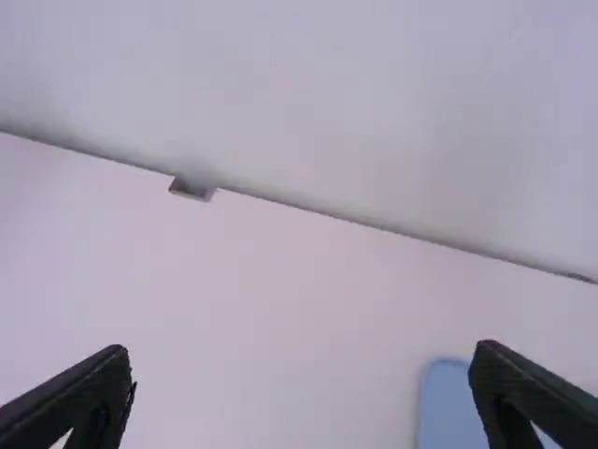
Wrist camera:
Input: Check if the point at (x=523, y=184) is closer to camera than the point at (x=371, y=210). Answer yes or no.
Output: Yes.
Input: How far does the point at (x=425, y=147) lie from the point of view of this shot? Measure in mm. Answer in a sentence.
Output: It's about 426 mm away.
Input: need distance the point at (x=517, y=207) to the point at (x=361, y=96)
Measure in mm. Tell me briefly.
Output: Straight line: 248 mm.
